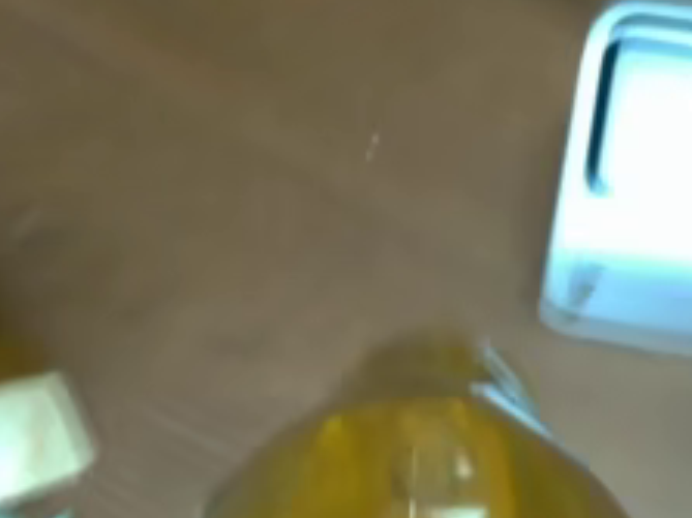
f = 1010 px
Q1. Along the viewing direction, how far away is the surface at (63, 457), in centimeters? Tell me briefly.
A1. Looks like 43.3 centimeters.

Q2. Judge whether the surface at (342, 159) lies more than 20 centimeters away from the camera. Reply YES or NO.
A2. YES

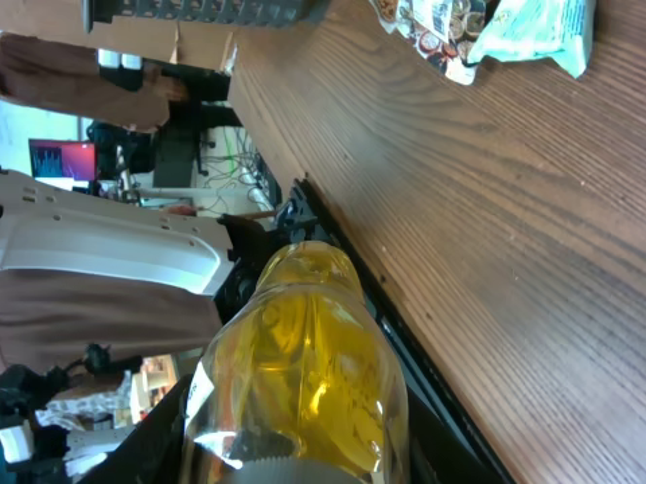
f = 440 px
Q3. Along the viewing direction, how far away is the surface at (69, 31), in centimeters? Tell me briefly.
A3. Looks like 72.2 centimeters.

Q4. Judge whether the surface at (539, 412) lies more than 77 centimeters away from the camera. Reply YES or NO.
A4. NO

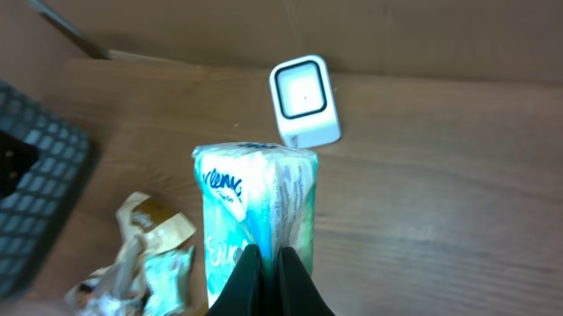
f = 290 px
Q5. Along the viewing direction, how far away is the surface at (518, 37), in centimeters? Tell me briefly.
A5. Looks like 34.8 centimeters.

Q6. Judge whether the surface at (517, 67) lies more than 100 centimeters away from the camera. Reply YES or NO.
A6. NO

